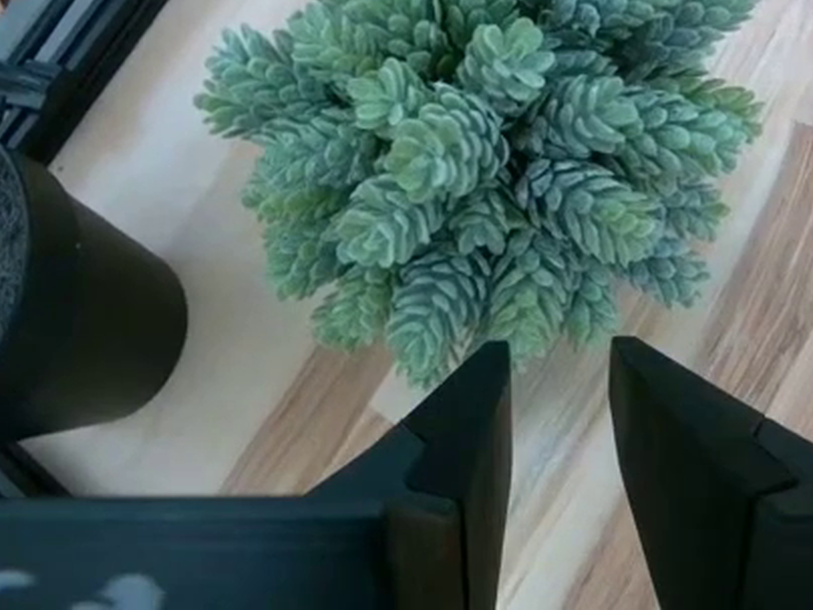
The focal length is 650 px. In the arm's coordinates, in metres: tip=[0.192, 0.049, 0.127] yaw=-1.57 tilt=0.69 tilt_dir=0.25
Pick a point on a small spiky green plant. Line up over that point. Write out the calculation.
Small spiky green plant: pixel (479, 105)
Where the gripper would land: (602, 423)
Offset right in the image ≈ -0.016 m
Offset up in the image ≈ 0.058 m
Image right, in the arm's axes = (cos(yaw), sin(yaw)) = (cos(-1.57), sin(-1.57)) = (0.001, -1.000)
Image up, in the arm's axes = (-sin(yaw), cos(yaw)) = (1.000, 0.001)
Move = offset right · image right + offset up · image up = -0.016 · (0.001, -1.000) + 0.058 · (1.000, 0.001) = (0.058, 0.016) m
Target = tip + move = (0.192, 0.049) + (0.058, 0.016) = (0.250, 0.065) m
Length of the move = √(0.058² + 0.016²) = 0.060 m
Lined up already (within 0.02 m)? 0.060 ≥ 0.02, so no
